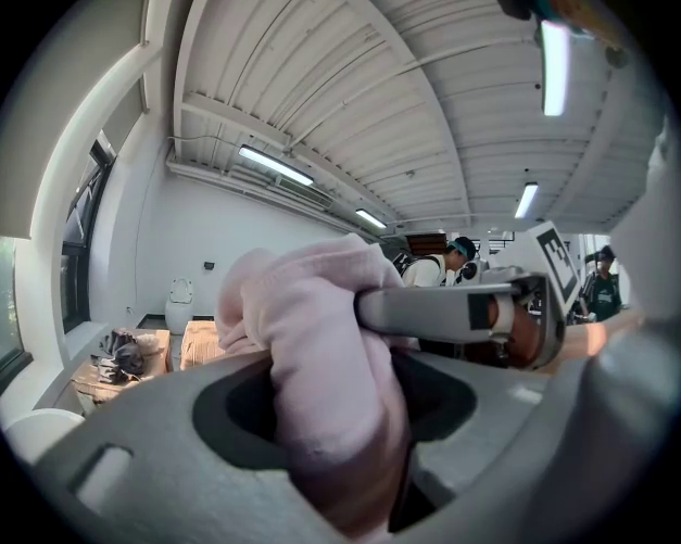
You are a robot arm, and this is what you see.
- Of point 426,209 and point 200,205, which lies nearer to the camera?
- That's point 200,205.
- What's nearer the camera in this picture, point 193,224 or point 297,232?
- Point 193,224 is nearer the lens.
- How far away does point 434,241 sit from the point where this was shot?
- 4.92 m.
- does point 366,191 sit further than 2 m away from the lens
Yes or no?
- Yes.
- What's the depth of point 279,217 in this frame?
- It's about 3.44 m away.
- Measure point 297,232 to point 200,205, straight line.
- I'd say 2.12 m.
